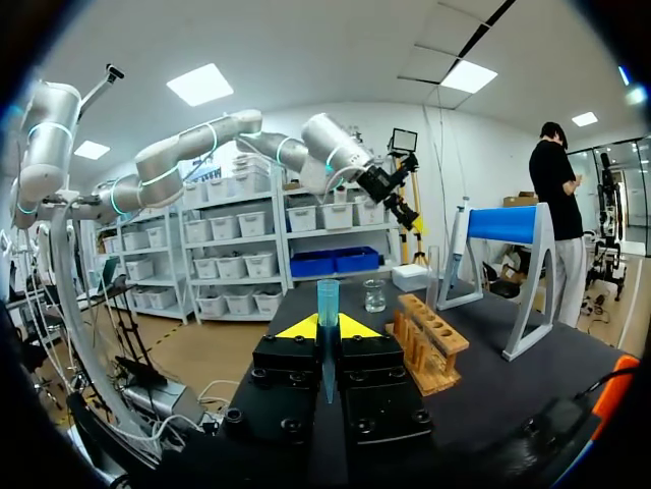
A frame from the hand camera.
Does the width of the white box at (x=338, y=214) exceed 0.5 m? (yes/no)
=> no
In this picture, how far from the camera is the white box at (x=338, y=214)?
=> Somewhere near 195.8 cm.
